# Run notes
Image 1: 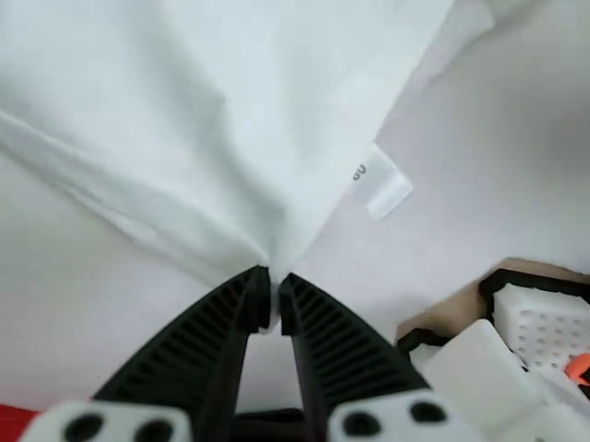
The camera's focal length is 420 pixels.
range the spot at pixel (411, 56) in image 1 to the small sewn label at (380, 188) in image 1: 55 mm.
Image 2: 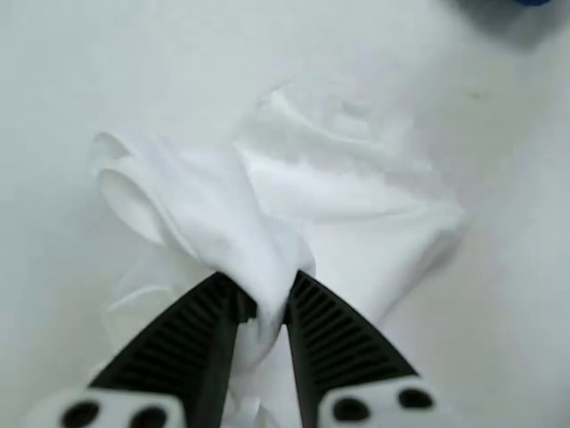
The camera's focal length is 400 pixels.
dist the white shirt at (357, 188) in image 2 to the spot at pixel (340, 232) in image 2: 23 mm.
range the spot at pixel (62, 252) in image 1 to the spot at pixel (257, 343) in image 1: 103 mm.
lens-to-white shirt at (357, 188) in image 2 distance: 199 mm.
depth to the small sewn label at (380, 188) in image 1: 183 mm.
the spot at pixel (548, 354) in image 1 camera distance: 219 mm.
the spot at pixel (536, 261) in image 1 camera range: 211 mm.
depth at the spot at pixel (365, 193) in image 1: 184 mm.
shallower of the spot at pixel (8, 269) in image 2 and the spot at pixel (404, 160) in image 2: The spot at pixel (404, 160) in image 2.
